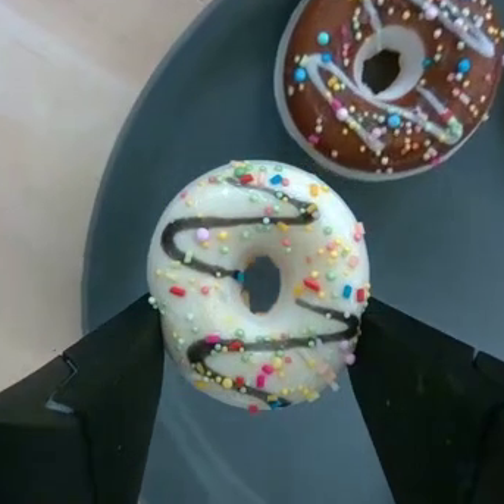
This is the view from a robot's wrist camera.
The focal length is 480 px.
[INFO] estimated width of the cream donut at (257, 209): 4.4 cm
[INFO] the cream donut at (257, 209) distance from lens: 9.4 cm
